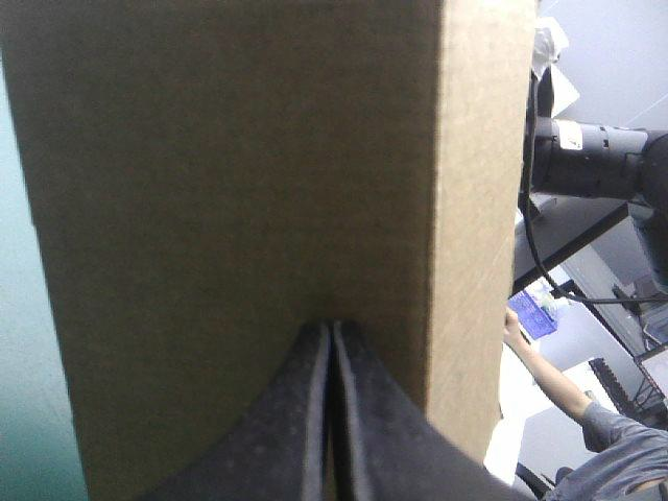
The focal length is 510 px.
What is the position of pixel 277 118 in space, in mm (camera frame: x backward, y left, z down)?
(-108, 11, -22)

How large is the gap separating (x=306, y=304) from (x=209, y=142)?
0.043 metres

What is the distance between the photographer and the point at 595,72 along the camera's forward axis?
2.421 m

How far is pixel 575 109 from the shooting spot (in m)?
2.471

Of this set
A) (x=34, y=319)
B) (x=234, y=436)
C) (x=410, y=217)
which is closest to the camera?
(x=234, y=436)

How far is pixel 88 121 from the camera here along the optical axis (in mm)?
125

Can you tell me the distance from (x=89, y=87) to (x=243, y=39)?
0.042m

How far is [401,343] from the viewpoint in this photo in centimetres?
11.3

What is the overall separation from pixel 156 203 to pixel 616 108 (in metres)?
2.701

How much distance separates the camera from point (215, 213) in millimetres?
120

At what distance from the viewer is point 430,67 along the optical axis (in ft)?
0.312

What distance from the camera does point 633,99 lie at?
236.7 centimetres

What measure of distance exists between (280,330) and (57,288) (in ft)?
0.225

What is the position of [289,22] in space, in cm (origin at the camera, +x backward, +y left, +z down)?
(-10.2, 0.8, -4.0)

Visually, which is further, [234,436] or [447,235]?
[447,235]

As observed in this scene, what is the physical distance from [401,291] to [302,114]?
0.140 ft

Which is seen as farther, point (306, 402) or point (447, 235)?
point (447, 235)

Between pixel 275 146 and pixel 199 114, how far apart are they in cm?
1.9

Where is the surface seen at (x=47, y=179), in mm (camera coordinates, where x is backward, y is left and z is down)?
(-135, 73, -12)

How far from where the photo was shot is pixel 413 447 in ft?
0.230

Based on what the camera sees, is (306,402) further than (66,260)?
No

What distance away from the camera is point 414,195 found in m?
0.103

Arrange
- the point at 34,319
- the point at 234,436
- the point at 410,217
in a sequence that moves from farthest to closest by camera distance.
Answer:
1. the point at 34,319
2. the point at 410,217
3. the point at 234,436
